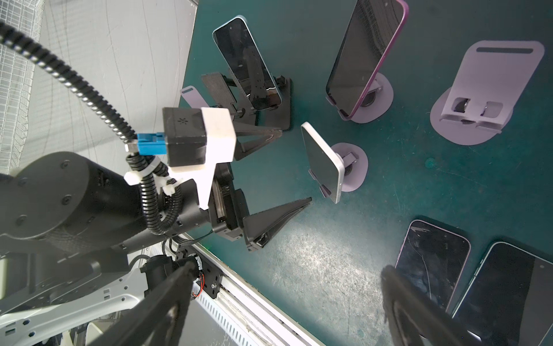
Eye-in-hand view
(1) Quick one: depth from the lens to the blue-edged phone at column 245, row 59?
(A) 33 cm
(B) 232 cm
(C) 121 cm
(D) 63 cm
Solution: A
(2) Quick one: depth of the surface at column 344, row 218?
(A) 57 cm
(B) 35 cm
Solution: B
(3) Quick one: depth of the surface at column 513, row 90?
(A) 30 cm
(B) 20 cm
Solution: B
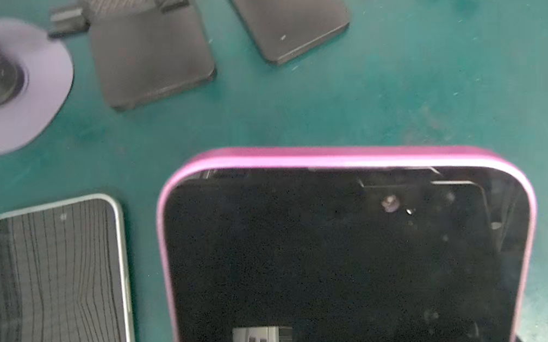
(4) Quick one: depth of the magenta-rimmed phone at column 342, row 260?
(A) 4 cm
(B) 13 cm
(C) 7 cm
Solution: C
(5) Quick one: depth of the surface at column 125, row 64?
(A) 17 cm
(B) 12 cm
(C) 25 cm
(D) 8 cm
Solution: C
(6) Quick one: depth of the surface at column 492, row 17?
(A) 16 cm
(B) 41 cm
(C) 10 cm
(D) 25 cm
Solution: D
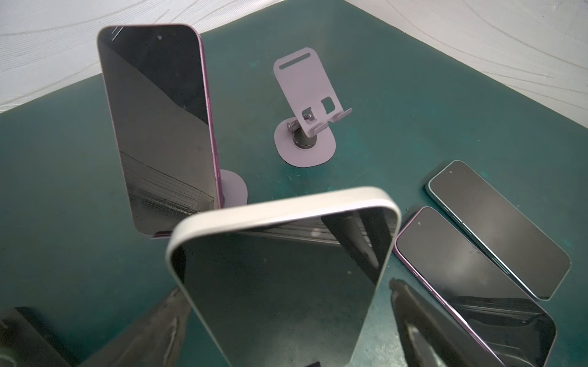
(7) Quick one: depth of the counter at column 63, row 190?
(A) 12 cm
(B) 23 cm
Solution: B
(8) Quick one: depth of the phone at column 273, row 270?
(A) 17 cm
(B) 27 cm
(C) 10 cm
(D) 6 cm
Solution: D
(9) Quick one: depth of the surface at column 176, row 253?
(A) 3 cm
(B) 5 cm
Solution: B
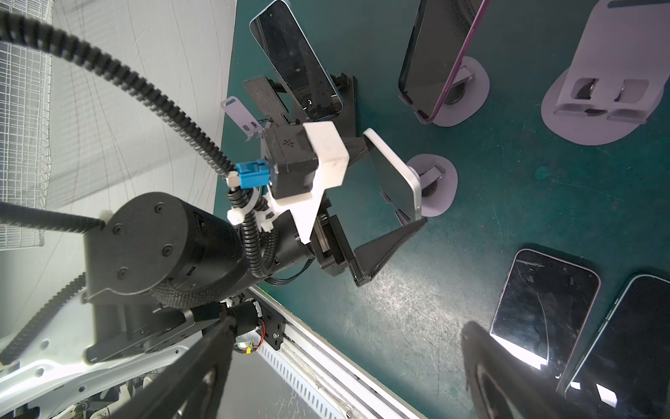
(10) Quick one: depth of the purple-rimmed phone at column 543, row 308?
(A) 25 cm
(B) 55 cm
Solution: A
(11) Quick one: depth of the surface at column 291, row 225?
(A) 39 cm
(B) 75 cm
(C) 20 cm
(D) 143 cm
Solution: C
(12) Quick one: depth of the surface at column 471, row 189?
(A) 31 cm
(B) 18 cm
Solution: A
